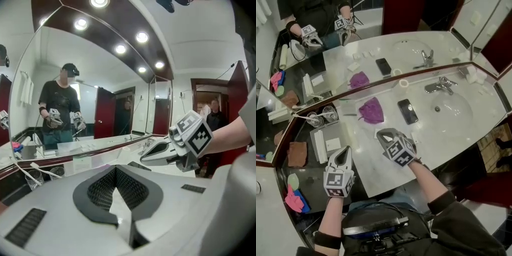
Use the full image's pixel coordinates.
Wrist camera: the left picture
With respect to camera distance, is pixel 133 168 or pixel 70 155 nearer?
pixel 133 168

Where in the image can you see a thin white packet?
[120, 206]

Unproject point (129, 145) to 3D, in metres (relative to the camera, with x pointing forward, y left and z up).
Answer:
(0.720, -0.019, -0.165)

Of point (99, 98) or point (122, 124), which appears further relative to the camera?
point (122, 124)

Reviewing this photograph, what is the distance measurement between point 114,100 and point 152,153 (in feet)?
6.82

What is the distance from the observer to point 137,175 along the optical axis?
7.3cm

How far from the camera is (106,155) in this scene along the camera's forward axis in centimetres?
50.7

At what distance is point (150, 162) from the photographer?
196 millimetres

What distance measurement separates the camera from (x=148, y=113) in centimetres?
154.7

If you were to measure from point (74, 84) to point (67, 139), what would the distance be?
1479 mm

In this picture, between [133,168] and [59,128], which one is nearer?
[133,168]

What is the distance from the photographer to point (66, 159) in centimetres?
28.6

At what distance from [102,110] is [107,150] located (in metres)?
1.47

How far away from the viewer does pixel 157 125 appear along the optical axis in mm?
1365

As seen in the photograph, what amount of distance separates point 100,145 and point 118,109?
1.43 meters

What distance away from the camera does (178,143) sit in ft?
0.57

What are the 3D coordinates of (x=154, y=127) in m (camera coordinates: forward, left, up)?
(1.356, -0.482, 0.013)

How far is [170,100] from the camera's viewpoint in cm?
126.0
